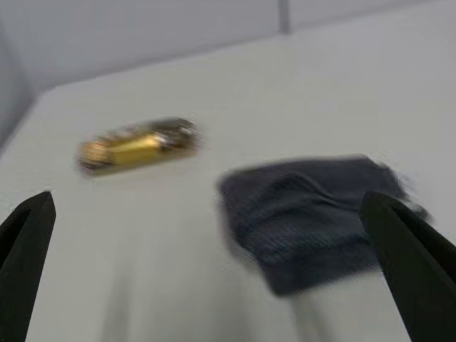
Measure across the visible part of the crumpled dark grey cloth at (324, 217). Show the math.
Physical size ≈ 7.7 cm
Edges: (306, 158), (343, 278)
Size in the image = √((343 - 306)² + (278 - 158)²) = 126 px
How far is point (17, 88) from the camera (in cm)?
60.3
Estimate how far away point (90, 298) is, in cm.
27.4
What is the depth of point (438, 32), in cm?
46.3
